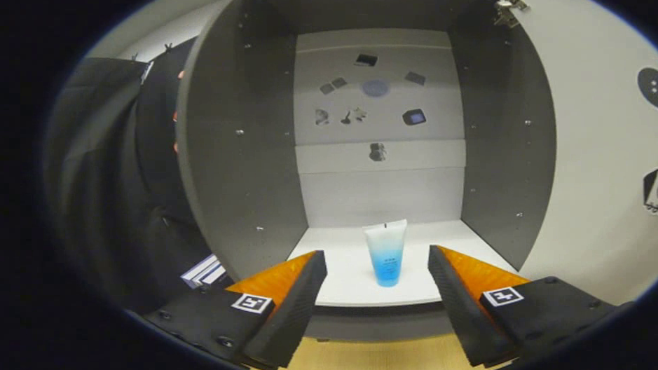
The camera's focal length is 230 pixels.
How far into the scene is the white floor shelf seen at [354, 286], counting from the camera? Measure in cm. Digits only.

29.7

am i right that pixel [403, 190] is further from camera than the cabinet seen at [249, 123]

Yes

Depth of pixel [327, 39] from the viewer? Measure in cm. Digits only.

41.4

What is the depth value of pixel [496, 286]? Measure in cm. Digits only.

8.1

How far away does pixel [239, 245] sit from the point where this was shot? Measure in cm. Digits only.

26.8

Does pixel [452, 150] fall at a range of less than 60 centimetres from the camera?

Yes

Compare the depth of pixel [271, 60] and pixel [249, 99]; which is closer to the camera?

pixel [249, 99]

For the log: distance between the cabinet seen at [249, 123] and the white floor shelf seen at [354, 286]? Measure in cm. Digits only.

30.3

